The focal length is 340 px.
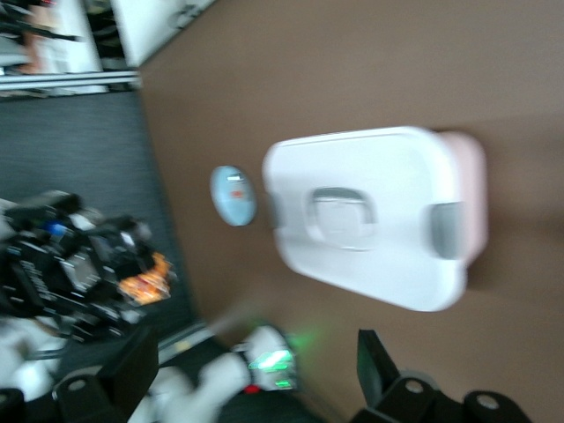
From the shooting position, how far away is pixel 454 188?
36.3 cm

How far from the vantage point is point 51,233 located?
0.334 metres

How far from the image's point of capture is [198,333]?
64.15 inches

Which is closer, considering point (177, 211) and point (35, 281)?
point (35, 281)

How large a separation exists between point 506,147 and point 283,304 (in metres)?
0.727

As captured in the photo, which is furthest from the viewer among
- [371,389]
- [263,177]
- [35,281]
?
[263,177]

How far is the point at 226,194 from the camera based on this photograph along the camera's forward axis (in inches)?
41.18

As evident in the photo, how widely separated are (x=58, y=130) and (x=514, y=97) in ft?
4.819

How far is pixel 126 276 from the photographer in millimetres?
334

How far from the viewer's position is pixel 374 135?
42.3cm

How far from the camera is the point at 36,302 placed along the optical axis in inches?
13.12

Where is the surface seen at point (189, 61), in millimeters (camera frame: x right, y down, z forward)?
(-283, -456, 1018)

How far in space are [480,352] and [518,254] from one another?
0.639ft

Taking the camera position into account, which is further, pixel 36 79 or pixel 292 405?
pixel 36 79

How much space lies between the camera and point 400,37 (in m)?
0.510

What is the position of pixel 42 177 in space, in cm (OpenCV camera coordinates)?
(-92.3, -13.6, 129.1)

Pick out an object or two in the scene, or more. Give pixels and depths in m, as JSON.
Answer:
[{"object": "switch", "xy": [145, 278], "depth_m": 0.336}, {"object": "box", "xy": [370, 216], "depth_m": 0.461}]

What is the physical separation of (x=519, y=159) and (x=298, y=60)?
1.446 feet
